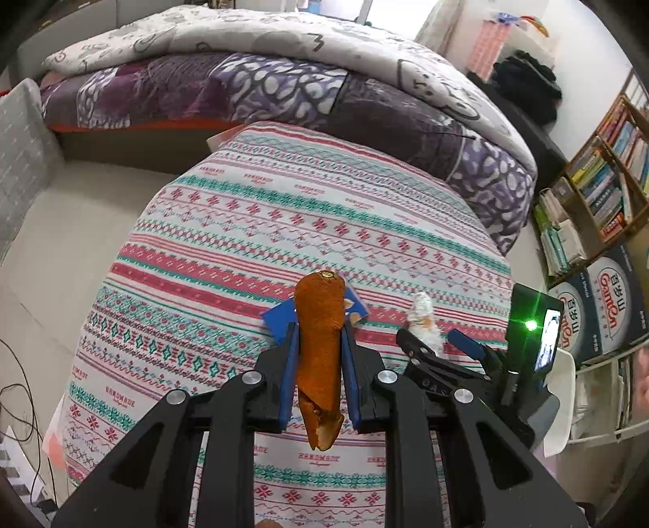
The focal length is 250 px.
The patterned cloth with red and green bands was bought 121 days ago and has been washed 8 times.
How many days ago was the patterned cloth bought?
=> The patterned cloth was bought 121 days ago.
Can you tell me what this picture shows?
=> A black gripper holds a long orange-brown object above a surface covered in a colourful patterned cloth, with a bed behind it and shelves of books to the right.
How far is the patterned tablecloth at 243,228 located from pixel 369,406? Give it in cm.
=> 26.2 cm
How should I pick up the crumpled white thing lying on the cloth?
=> Pinch it gently from above.
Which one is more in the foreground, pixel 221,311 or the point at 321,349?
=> the point at 321,349
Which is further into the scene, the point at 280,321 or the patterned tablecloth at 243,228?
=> the patterned tablecloth
